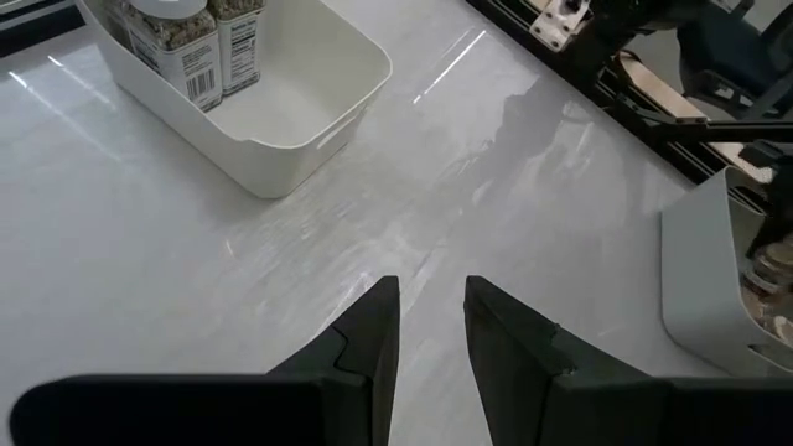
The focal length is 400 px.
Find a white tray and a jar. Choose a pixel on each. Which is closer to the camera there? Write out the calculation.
White tray: at (279, 125), depth ≈ 33.9 cm
Jar: at (171, 25), depth ≈ 23.8 cm
Depths: 23.8 < 33.9
Closer: jar
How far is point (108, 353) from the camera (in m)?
0.23
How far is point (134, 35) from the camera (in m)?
0.26
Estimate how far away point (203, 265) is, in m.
0.27
